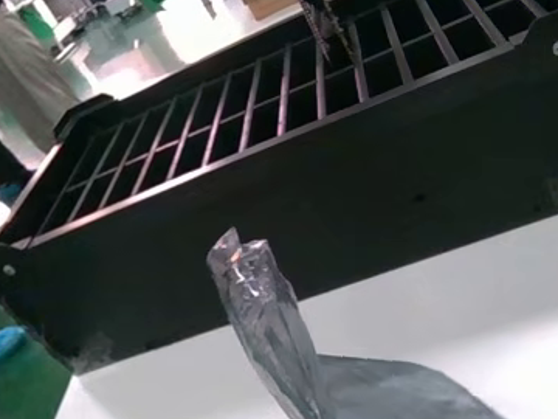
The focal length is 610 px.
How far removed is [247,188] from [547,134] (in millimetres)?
231

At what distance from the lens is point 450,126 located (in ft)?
1.476

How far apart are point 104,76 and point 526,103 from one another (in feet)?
16.531

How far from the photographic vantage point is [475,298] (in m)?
0.461

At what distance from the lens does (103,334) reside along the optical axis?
57.9 cm

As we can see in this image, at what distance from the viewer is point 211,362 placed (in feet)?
1.789

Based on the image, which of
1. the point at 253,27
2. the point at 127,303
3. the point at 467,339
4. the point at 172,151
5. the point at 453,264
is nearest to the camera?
the point at 467,339

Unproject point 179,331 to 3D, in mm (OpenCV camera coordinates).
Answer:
(-95, 116, 576)

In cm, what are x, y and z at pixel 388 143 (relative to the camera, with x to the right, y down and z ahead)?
(8.2, -4.9, 46.0)

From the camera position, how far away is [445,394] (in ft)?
1.297

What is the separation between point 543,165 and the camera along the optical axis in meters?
0.465

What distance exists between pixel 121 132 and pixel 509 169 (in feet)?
1.574

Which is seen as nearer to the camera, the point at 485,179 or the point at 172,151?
the point at 485,179

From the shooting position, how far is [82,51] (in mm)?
6427

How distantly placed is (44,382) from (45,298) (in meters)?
1.631

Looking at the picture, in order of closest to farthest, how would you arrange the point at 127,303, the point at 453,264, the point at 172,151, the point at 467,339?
the point at 467,339, the point at 453,264, the point at 127,303, the point at 172,151

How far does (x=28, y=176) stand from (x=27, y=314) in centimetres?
304.1

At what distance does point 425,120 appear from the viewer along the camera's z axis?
448 millimetres

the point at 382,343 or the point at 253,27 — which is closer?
the point at 382,343

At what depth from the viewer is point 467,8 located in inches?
22.84

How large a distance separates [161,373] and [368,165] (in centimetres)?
27.3

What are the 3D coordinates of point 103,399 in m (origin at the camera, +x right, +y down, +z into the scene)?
(-0.166, 0.179, 0.566)
